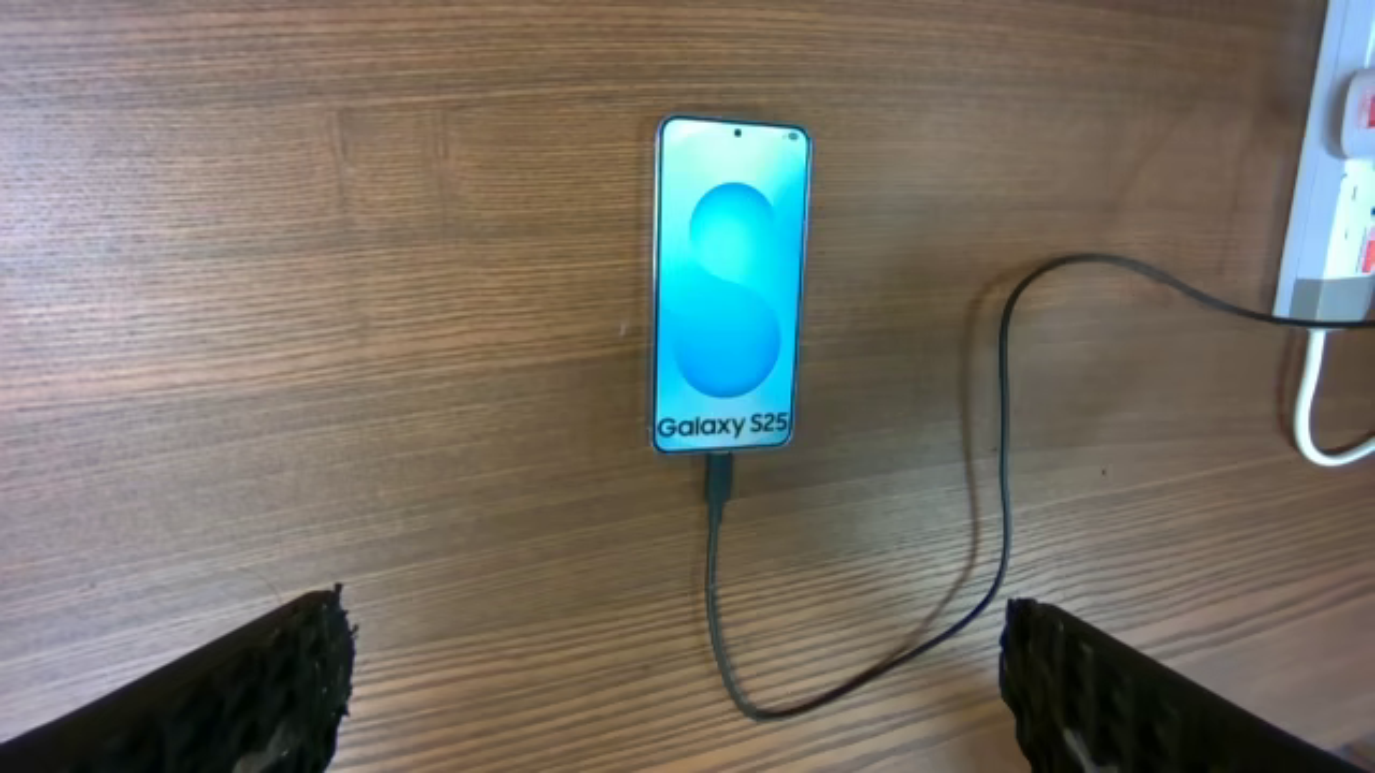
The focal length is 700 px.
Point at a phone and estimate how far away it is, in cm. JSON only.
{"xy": [733, 190], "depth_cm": 30.0}
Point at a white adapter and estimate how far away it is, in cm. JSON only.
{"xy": [1324, 286], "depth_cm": 41.6}
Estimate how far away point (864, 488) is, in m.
0.367
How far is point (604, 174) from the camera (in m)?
0.290
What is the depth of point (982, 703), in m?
0.432
